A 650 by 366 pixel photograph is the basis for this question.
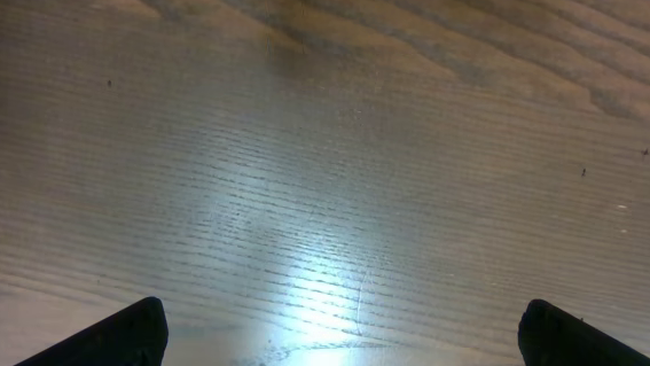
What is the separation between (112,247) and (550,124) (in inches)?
11.02

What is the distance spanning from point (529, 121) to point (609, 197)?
80 millimetres

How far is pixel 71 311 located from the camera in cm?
24.9

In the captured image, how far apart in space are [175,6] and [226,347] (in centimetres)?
21.6

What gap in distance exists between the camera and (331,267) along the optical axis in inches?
9.59

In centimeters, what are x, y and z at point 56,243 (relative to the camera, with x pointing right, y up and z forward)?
(-16.6, -3.8, 23.5)

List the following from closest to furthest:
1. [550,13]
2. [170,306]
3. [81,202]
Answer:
[550,13] → [81,202] → [170,306]

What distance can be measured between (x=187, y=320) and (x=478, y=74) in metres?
0.242

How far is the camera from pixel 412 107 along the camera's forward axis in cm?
21.4

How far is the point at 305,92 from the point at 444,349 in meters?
0.205

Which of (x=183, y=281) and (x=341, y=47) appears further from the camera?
(x=183, y=281)

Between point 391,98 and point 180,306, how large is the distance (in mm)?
191

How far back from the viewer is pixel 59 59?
0.204 m

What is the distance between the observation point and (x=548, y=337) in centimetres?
8.1

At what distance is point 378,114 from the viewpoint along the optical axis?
0.215 metres

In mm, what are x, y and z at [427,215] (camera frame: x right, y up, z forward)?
(65, -20, 234)

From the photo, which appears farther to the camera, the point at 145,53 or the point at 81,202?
the point at 81,202

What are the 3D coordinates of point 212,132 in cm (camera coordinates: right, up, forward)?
(-6.4, 2.9, 21.7)

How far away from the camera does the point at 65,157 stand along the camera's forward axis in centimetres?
21.9

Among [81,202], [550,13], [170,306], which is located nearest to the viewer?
[550,13]

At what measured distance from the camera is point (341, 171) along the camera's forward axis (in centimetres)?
22.5

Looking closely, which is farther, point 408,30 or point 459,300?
point 459,300

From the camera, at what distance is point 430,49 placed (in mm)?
205
